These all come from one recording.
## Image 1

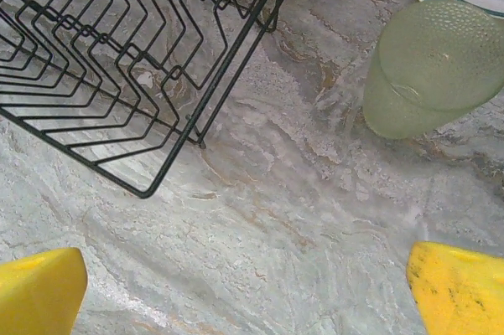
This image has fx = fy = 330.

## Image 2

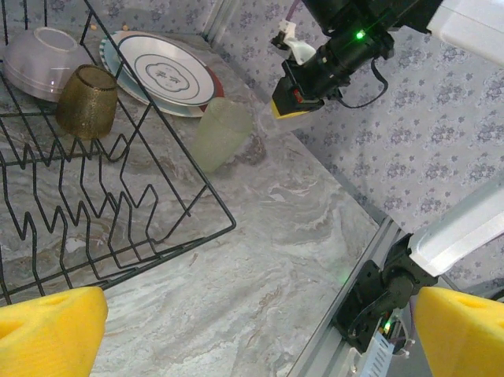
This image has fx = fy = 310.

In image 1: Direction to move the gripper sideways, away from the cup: left.
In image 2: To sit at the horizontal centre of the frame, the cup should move right.
